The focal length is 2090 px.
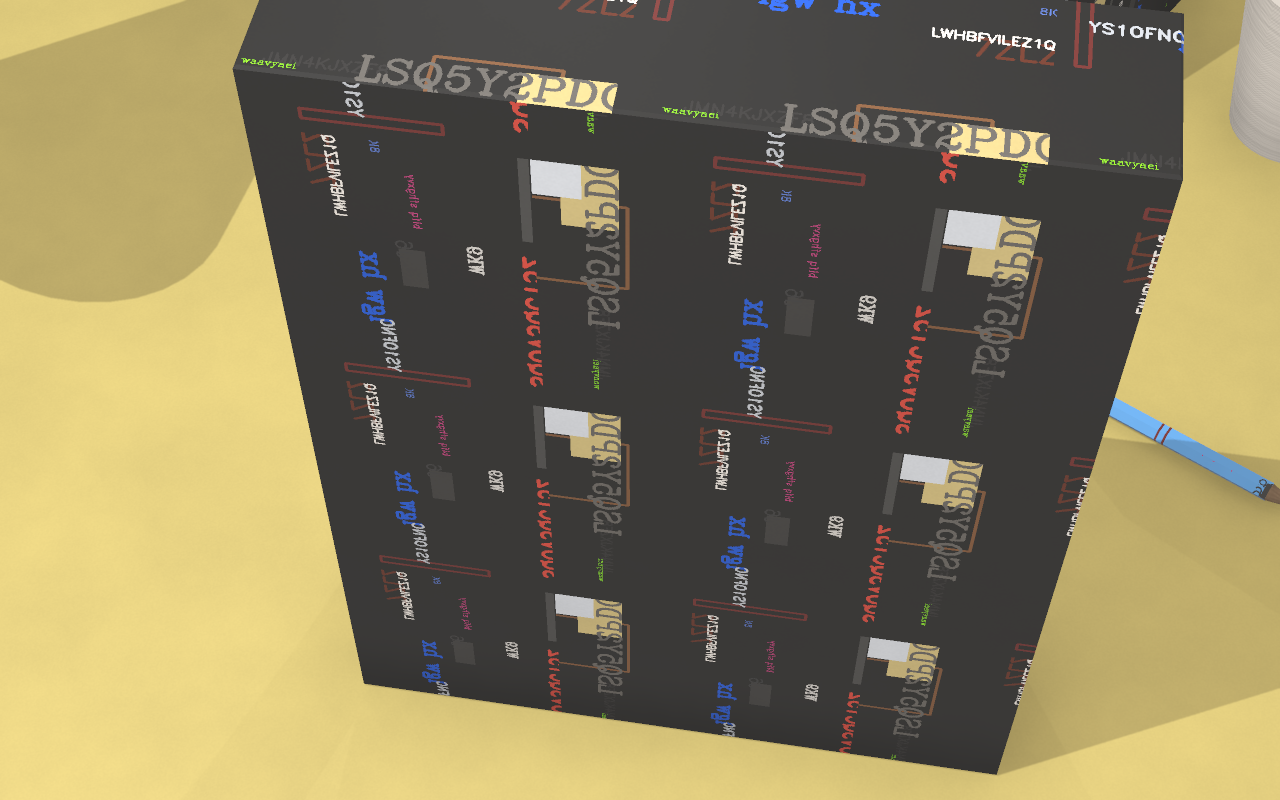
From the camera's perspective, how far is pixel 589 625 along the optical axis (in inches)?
25.63

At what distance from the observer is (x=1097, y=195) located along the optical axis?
0.46 meters

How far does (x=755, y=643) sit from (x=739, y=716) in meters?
0.05

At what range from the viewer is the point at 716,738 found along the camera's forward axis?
2.283 feet

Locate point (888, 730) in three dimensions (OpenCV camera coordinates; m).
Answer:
(0.080, 0.107, 0.675)

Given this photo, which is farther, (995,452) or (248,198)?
(248,198)

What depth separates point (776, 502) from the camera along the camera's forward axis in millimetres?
580

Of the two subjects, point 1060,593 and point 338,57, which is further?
point 1060,593

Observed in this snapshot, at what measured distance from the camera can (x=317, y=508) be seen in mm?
750

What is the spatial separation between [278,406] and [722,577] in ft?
0.76

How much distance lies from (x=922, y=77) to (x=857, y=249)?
1.71 inches

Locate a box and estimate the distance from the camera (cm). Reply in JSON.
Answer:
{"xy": [713, 340], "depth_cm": 52.6}

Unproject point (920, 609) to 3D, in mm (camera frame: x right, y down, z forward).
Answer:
(82, 61, 613)

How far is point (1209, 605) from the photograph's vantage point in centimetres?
72.7

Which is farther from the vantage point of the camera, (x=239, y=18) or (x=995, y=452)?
(x=239, y=18)

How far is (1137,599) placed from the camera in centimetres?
72.8

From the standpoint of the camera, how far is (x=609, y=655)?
66.4cm
